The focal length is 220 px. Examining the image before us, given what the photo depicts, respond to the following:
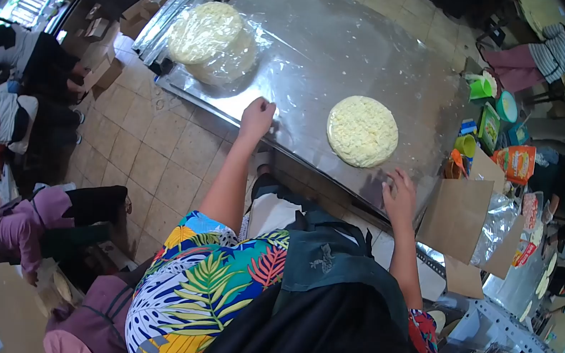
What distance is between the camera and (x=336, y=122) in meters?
0.553

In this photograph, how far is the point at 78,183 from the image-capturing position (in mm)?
1361

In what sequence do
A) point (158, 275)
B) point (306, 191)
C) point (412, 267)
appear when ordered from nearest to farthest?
point (158, 275) → point (412, 267) → point (306, 191)

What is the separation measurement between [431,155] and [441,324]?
60.8cm

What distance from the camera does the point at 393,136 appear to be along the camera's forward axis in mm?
542

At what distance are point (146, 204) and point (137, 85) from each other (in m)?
0.955

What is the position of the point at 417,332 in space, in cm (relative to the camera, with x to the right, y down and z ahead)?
(17.8, 19.9, 19.1)

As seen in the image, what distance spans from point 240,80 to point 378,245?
128.8 centimetres

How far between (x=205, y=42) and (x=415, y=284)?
70.5cm

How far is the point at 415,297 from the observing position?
1.082 ft

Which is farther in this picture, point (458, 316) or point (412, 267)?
point (458, 316)

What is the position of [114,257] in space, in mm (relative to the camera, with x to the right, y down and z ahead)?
(-1282, 594, 1220)

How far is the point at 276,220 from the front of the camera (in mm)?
541

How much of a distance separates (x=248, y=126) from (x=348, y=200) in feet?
3.439

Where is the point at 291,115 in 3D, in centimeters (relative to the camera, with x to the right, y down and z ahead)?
(2.5, -16.3, 57.3)

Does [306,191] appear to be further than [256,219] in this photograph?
Yes

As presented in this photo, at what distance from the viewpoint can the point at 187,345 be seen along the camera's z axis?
117mm

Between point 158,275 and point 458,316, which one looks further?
point 458,316

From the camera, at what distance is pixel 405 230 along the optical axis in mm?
416

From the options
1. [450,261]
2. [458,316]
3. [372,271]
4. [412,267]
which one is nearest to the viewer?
[372,271]

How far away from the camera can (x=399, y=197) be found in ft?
1.431

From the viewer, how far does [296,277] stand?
0.708ft

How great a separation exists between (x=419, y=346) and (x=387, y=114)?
1.800 feet
